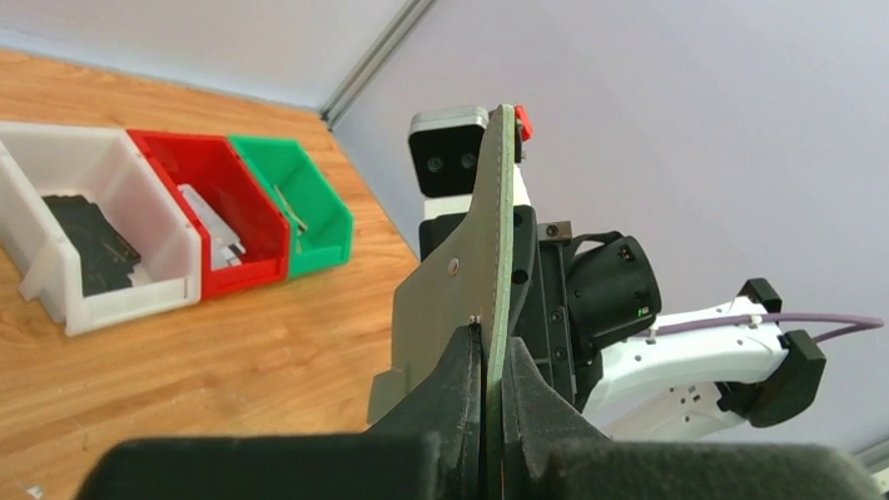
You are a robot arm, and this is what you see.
[request] If I'm looking through this camera, how far away is the white bin?
[A] 0.481 meters
[B] 0.925 meters
[reply] A
[request] Estimate the actual length of the white bin.
[A] 0.370 meters
[B] 0.190 meters
[C] 0.720 meters
[reply] B
